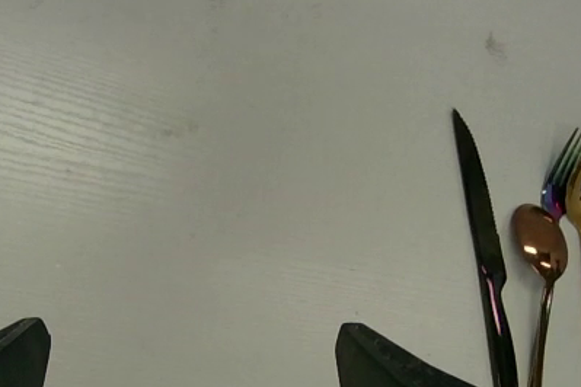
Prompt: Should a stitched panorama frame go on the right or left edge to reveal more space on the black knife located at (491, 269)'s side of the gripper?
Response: right

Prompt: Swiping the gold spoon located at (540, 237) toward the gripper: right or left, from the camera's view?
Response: left

